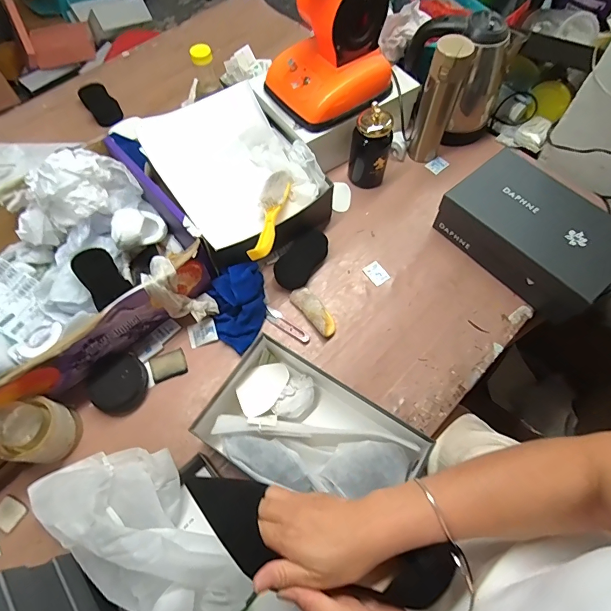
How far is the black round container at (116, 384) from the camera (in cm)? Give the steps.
Edges: (85, 384), (149, 384)
Physical span across the view ≈ 10.4 cm
Span in the image = 149 - 85 = 64 px
Focal length ≈ 400 px
Depth = focal length * physical span / span in the image = 400 * 10.4 / 64 = 65.0 cm
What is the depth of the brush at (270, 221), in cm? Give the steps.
Edges: (283, 170), (254, 261)
Physical span across the view ≈ 16.6 cm
Span in the image = sqrt((283 - 254)^2 + (261 - 170)^2) = 96 px
Depth = focal length * physical span / span in the image = 400 * 16.6 / 96 = 69.2 cm
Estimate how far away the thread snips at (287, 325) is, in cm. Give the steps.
Edges: (266, 310), (308, 343)
Physical span across the view ≈ 9.6 cm
Span in the image = sqrt((308 - 266)^2 + (343 - 310)^2) = 53 px
Depth = focal length * physical span / span in the image = 400 * 9.6 / 53 = 72.5 cm
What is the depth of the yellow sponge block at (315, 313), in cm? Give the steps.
Edges: (293, 291), (333, 335)
Physical span across the view ≈ 10.8 cm
Span in the image = sqrt((333 - 293)^2 + (335 - 291)^2) = 59 px
Depth = focal length * physical span / span in the image = 400 * 10.8 / 59 = 73.2 cm
